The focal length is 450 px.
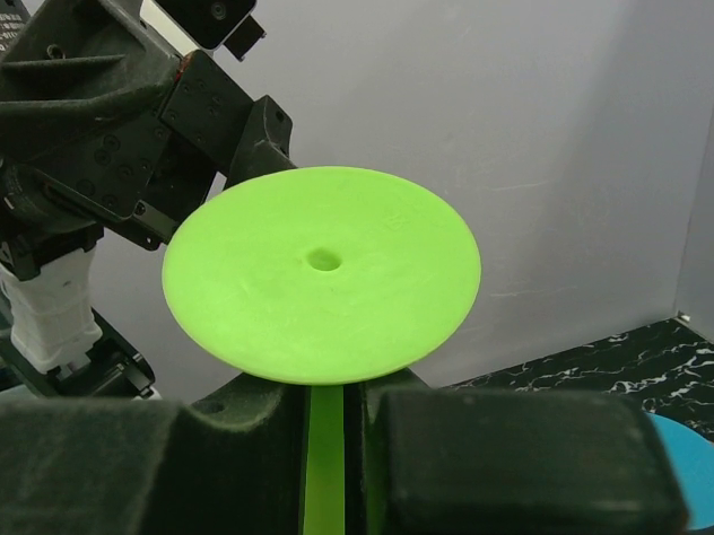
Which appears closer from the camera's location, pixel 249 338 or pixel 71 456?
pixel 71 456

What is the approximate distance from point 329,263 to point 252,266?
1.8cm

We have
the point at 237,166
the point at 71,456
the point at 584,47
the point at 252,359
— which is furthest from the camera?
the point at 584,47

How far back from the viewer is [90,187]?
0.170 meters

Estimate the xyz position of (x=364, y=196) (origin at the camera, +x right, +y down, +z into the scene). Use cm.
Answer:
(0.2, -1.9, 12.3)

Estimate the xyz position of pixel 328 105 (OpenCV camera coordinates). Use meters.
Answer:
(-0.037, -0.208, 0.571)

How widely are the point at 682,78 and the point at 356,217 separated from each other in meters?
0.750

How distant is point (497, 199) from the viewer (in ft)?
2.205

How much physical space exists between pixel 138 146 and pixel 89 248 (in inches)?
7.62

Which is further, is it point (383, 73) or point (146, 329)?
point (146, 329)

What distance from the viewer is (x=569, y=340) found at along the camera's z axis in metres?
0.810

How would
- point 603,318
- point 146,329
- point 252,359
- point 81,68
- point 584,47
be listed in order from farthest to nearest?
point 603,318
point 146,329
point 584,47
point 81,68
point 252,359

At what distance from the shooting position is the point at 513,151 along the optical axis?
642 mm

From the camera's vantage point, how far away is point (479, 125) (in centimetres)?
61.7

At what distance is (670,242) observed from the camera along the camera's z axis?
0.773m

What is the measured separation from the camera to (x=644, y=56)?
0.614m

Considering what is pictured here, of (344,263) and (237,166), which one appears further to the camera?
(237,166)

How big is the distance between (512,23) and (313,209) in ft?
1.891

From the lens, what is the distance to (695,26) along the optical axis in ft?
1.995

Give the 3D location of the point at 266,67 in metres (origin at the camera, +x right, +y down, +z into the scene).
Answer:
(-0.111, -0.243, 0.540)

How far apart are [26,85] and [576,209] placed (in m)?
0.725

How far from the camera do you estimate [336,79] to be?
560 mm
